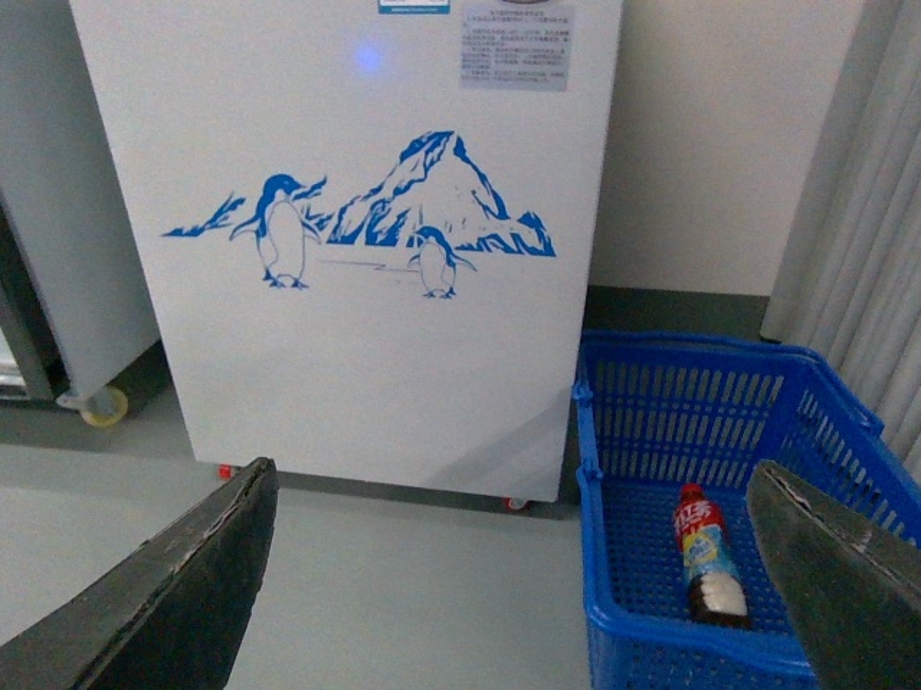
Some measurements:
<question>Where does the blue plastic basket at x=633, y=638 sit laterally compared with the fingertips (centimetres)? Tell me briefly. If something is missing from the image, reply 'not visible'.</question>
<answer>Approximately 13.0 cm right.</answer>
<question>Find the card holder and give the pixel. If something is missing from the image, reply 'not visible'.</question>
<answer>not visible</answer>
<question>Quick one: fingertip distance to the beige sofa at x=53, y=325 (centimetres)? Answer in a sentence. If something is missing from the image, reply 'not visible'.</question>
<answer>not visible</answer>
